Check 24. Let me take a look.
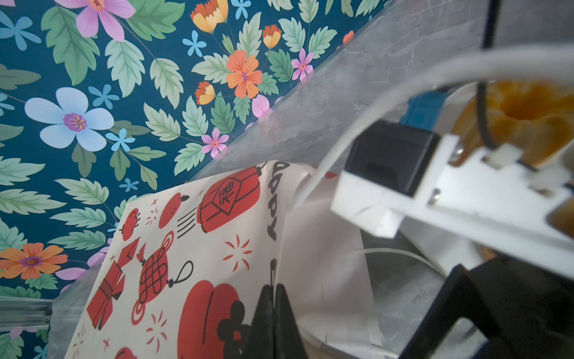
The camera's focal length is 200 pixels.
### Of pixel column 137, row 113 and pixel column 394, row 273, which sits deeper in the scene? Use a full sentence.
Of pixel column 137, row 113 and pixel column 394, row 273, the one with the larger depth is pixel column 137, row 113.

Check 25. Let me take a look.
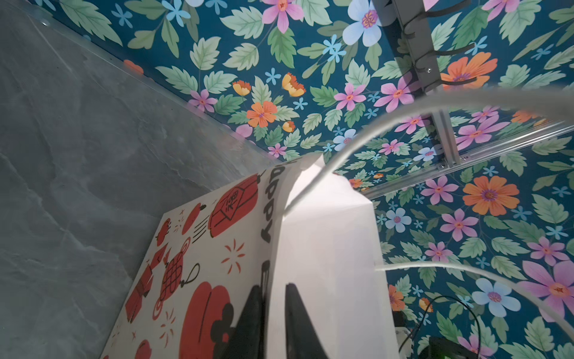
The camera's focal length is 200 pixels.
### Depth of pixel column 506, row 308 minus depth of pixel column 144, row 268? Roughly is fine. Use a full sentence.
Along the depth axis, pixel column 506, row 308 lies beyond pixel column 144, row 268 by 290 mm.

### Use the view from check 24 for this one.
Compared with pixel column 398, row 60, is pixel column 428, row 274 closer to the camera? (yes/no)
Yes.

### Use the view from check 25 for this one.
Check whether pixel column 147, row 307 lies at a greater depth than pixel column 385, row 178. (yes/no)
No.

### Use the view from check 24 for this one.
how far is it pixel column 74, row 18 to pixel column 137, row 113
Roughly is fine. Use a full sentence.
As the crow flies, pixel column 74, row 18 to pixel column 137, row 113 is 118 mm.

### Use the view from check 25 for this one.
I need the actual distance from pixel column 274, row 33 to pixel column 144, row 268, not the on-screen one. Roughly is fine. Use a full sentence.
The distance from pixel column 274, row 33 to pixel column 144, row 268 is 395 mm.

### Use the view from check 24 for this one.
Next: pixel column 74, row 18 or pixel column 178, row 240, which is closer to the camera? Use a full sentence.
In the depth comparison of pixel column 74, row 18 and pixel column 178, row 240, the closer one is pixel column 178, row 240.

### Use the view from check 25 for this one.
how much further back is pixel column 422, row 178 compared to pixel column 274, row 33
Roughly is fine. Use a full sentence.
The depth gap between pixel column 274, row 33 and the farther pixel column 422, row 178 is 380 mm.

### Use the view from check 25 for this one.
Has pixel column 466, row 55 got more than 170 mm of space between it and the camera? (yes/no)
Yes.

